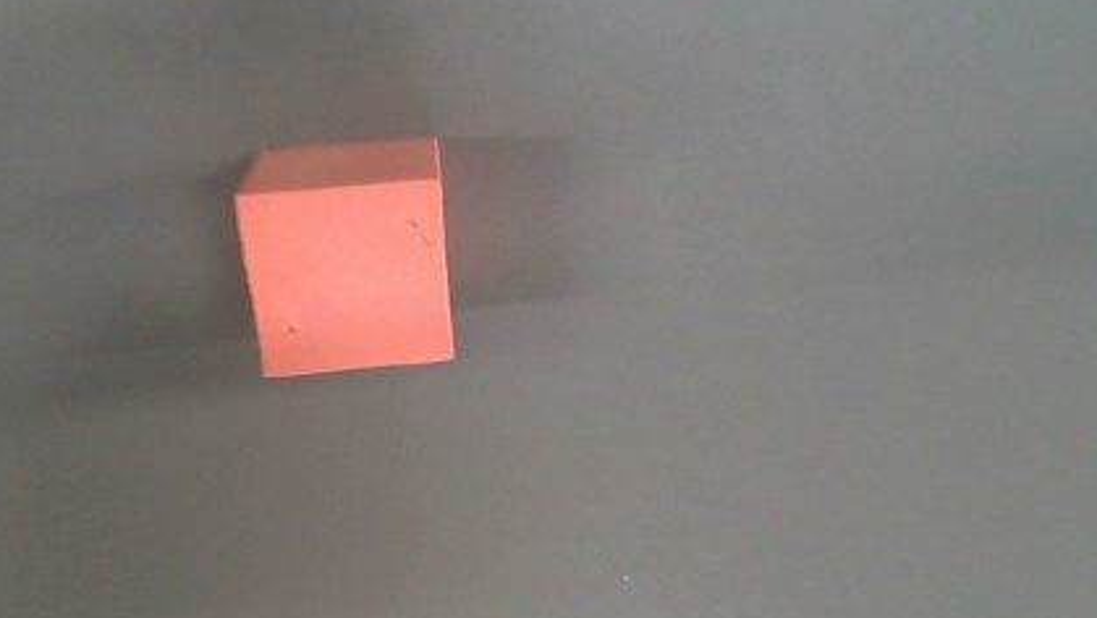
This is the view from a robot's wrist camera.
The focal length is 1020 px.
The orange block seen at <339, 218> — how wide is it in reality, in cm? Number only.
6.2

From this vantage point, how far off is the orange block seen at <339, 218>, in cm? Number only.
31.3

